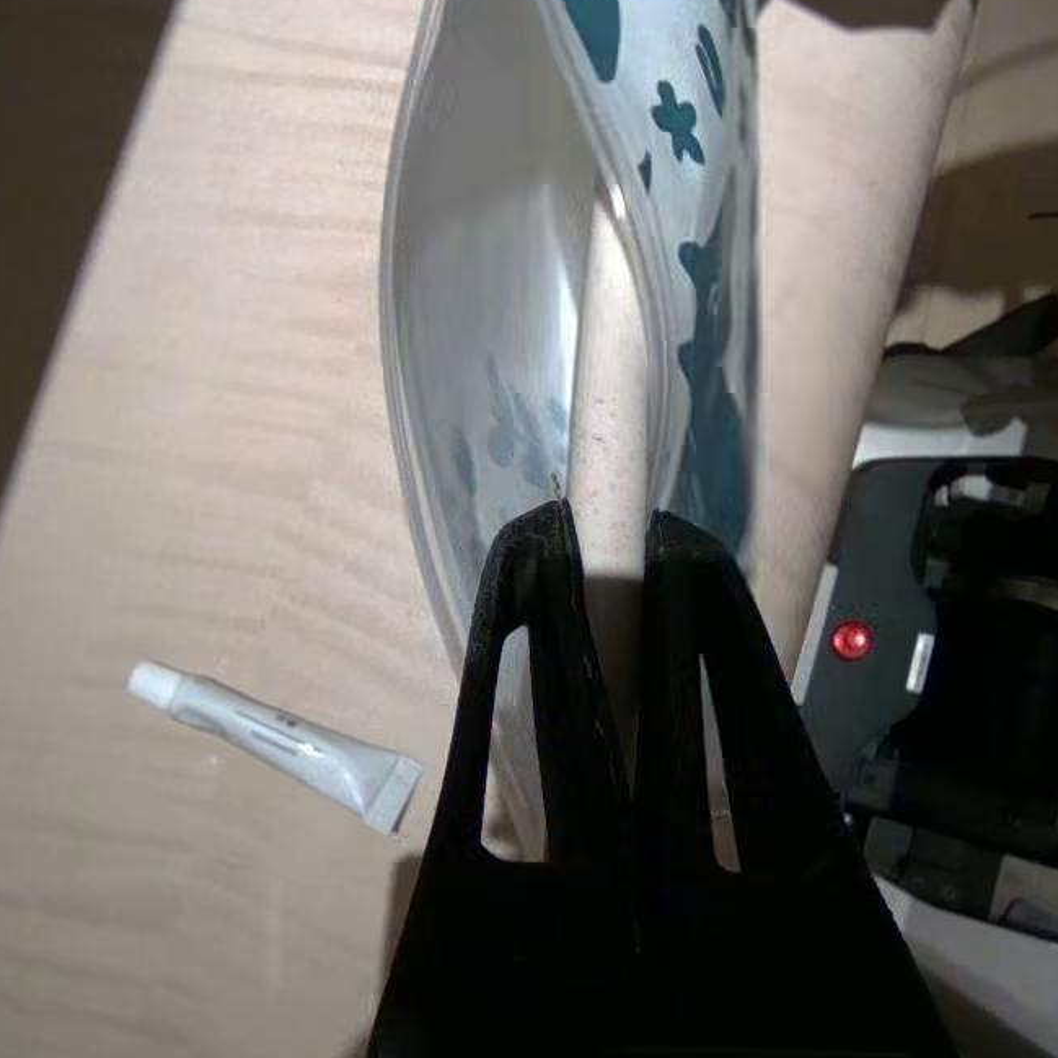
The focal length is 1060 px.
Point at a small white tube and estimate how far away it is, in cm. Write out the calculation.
Position in the image: (364, 776)
Edges: (138, 667), (408, 801)
Apparent span = √((408 − 138)² + (801 − 667)²) = 301 px
Physical span ≈ 7.4 cm
Depth = focal length × physical span / apparent span = 1060 × 7.4 / 301 = 26.1 cm
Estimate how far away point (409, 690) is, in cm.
26.2
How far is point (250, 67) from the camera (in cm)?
28.8
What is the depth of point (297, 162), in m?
0.283
